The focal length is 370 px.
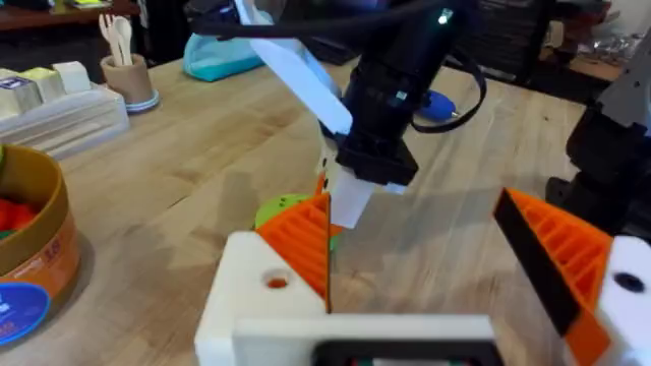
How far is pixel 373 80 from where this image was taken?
0.255 metres

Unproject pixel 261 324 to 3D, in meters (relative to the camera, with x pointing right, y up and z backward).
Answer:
(-0.021, -0.049, -0.131)

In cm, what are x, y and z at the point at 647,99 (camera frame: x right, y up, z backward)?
(28.2, 7.6, -32.2)

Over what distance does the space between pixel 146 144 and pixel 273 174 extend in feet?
0.577

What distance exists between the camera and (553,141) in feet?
2.120

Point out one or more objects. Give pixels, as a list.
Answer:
- disc (275, 209)

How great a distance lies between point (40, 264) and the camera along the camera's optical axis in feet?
0.828

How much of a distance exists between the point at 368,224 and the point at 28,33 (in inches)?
123.13

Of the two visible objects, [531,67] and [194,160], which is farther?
[531,67]

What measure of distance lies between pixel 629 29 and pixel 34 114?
200.2 cm

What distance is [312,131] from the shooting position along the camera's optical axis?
57.6 cm

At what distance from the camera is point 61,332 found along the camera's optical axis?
282 millimetres

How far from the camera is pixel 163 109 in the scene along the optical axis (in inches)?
22.66

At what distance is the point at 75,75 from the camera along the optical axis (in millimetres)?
469

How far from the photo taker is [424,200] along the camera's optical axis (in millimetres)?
468

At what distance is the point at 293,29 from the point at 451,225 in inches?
12.43

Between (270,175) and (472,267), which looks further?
(270,175)

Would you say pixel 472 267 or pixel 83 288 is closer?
pixel 83 288
